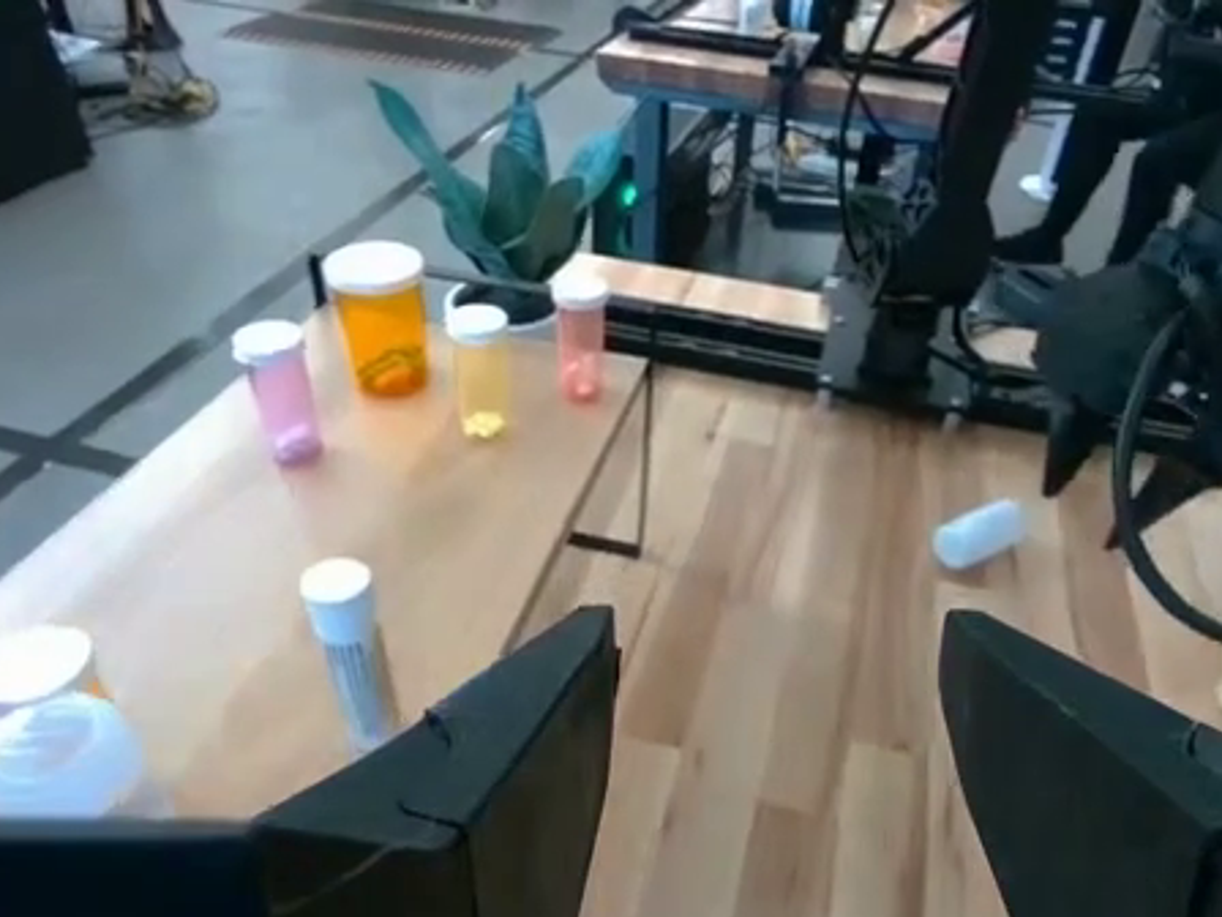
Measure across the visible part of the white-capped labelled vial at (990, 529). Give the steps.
Real size: about 6.9 cm
Edge pixels: (936, 557), (1021, 514)
Apparent size = sqrt((1021 - 936)^2 + (557 - 514)^2) = 95 px
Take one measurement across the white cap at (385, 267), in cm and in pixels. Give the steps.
Real size: about 4.7 cm
Edge pixels: (323, 267), (421, 267)
Apparent size = 421 - 323 = 98 px
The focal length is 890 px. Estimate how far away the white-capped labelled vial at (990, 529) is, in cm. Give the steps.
Depth = focal length * real size / apparent size = 890 * 6.9 / 95 = 64.6 cm
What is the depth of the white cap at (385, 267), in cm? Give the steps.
Depth = focal length * real size / apparent size = 890 * 4.7 / 98 = 42.7 cm
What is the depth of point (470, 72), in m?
4.314
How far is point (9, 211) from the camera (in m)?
2.791
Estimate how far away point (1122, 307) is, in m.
0.371
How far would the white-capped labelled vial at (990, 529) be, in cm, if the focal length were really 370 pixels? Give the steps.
Depth = focal length * real size / apparent size = 370 * 6.9 / 95 = 26.9 cm
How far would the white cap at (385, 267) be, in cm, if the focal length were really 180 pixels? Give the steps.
Depth = focal length * real size / apparent size = 180 * 4.7 / 98 = 8.6 cm
